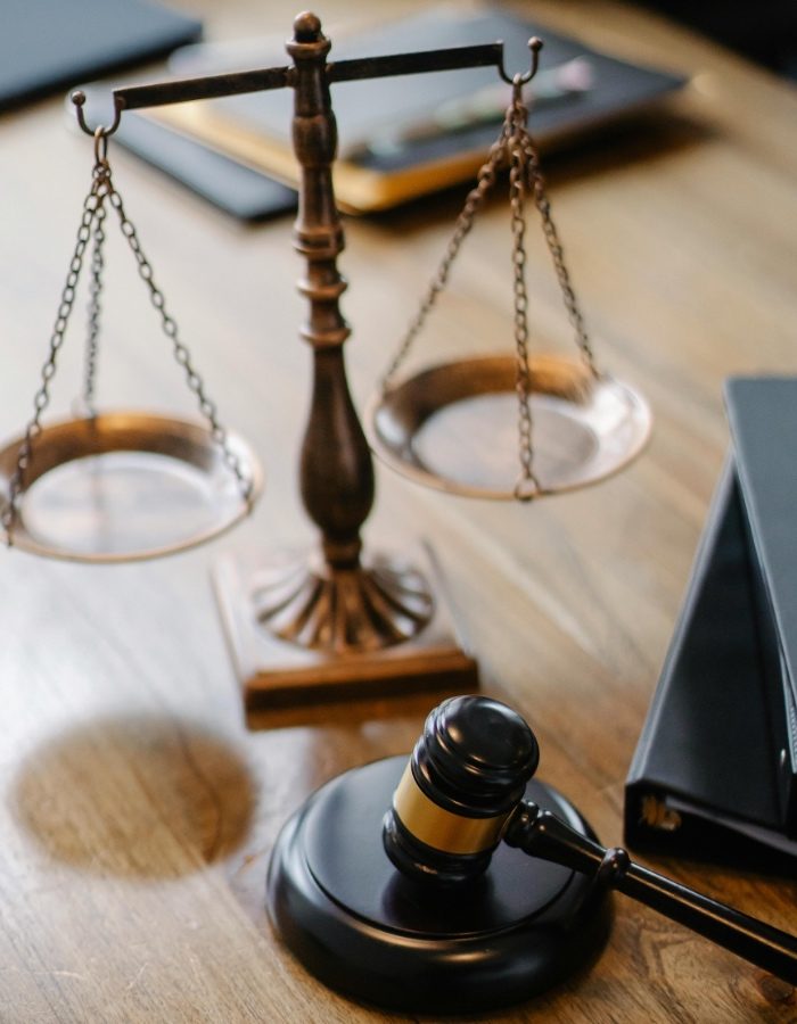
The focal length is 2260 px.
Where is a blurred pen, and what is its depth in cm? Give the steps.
Pixel: (489, 105)
Opposite edges: (361, 150), (591, 71)
Size in the image = √((591 - 361)² + (150 - 71)²) = 243 px
Physical size ≈ 12.4 cm
Depth = focal length × physical size / size in the image = 2260 × 12.4 / 243 = 115.3 cm
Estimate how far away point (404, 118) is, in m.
1.130
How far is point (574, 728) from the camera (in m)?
0.778
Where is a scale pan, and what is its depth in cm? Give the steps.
Pixel: (484, 427)
Opposite edges: (366, 427), (650, 424)
Size in the image = √((650 - 366)² + (427 - 424)²) = 284 px
Physical size ≈ 10.3 cm
Depth = focal length × physical size / size in the image = 2260 × 10.3 / 284 = 82.0 cm
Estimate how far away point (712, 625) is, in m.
0.772
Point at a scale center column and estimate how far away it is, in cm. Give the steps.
Pixel: (336, 479)
Opposite edges: (307, 13), (347, 690)
Size in the image = √((347 - 307)² + (690 - 13)²) = 678 px
Physical size ≈ 24.0 cm
Depth = focal length × physical size / size in the image = 2260 × 24.0 / 678 = 80.0 cm
